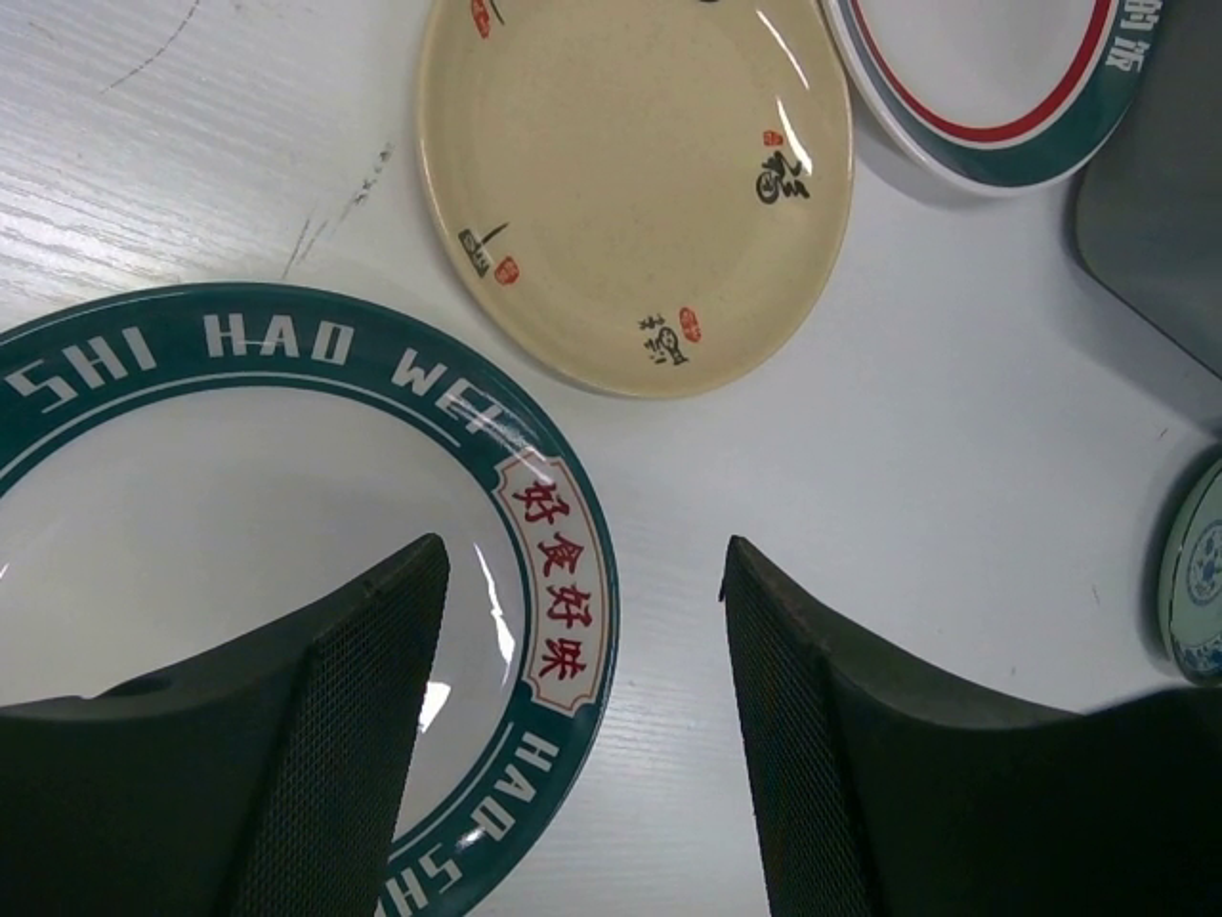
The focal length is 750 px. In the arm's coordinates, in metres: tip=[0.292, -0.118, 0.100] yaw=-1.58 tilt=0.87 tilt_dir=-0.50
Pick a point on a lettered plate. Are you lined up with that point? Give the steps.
Lettered plate: pixel (218, 449)
Where the gripper would land if lowered vertically: (452, 485)
Error right in the image ~ -0.062 m
Error up in the image ~ 0.013 m
Image right, in the arm's axes = (cos(yaw), sin(yaw)) = (cos(-1.58), sin(-1.58)) = (-0.009, -1.000)
Image up, in the arm's axes = (-sin(yaw), cos(yaw)) = (1.000, -0.009)
Move = error right * image right + error up * image up = -0.062 * (-0.009, -1.000) + 0.013 * (1.000, -0.009) = (0.014, 0.062) m
Target = tip + move = (0.292, -0.118) + (0.014, 0.062) = (0.306, -0.056) m
Length of the move = sqrt(0.014**2 + 0.062**2) = 0.064 m
Lined up (within 0.02 m)? 0.064 >= 0.02, so no
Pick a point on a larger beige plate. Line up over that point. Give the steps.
Larger beige plate: pixel (638, 161)
Where the gripper would land if lowered vertically: (452, 485)
Error right in the image ~ 0.060 m
Error up in the image ~ 0.100 m
Image right, in the arm's axes = (cos(yaw), sin(yaw)) = (cos(-1.58), sin(-1.58)) = (-0.009, -1.000)
Image up, in the arm's axes = (-sin(yaw), cos(yaw)) = (1.000, -0.009)
Move = error right * image right + error up * image up = 0.060 * (-0.009, -1.000) + 0.100 * (1.000, -0.009) = (0.099, -0.061) m
Target = tip + move = (0.292, -0.118) + (0.099, -0.061) = (0.391, -0.179) m
Length of the move = sqrt(0.099**2 + (-0.061)**2) = 0.116 m
Lined up before the move (within 0.02 m)? 0.116 >= 0.02, so no
